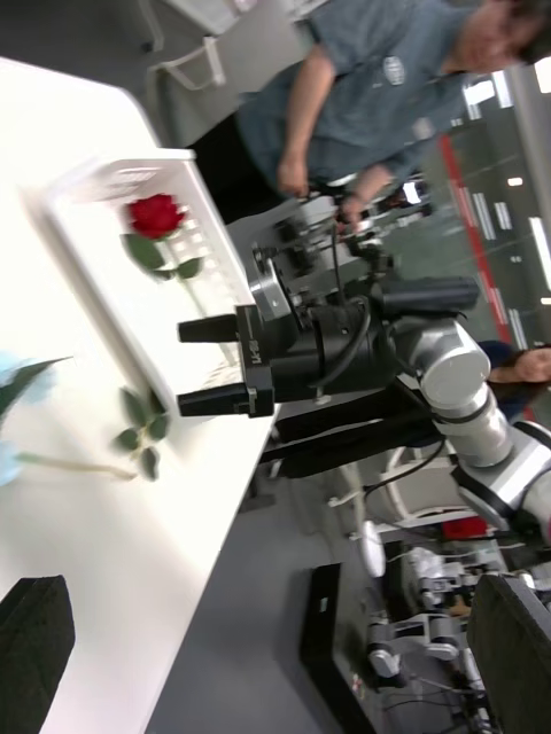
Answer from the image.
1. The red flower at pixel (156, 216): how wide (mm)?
82 mm.
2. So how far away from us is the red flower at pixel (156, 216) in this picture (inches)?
27.3 in.
